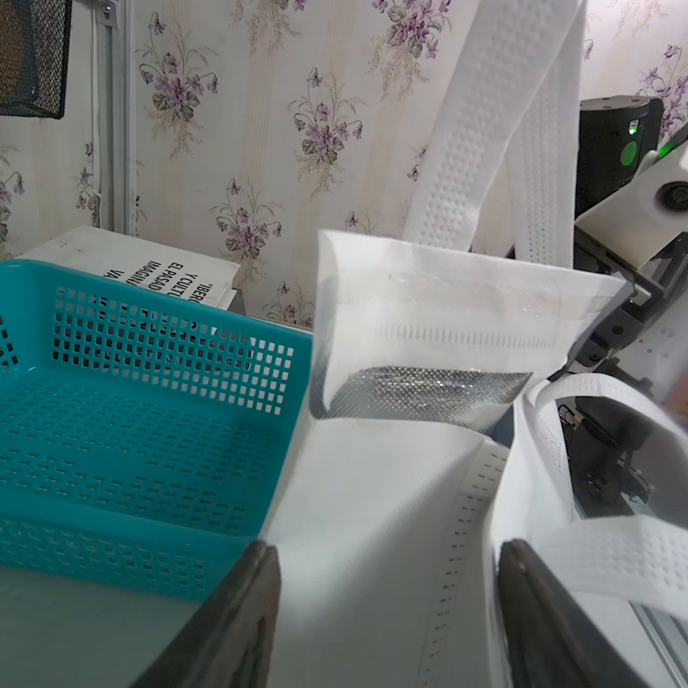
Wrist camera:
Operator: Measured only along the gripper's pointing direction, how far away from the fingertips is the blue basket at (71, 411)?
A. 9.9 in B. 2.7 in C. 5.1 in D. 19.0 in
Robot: A
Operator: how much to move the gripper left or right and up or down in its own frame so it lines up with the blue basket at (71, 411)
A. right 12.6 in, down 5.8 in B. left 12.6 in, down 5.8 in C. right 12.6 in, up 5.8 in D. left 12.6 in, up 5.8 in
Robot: B
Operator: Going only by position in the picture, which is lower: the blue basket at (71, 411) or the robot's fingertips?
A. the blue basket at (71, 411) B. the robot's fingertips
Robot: B
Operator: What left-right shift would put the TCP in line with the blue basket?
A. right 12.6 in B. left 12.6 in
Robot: B
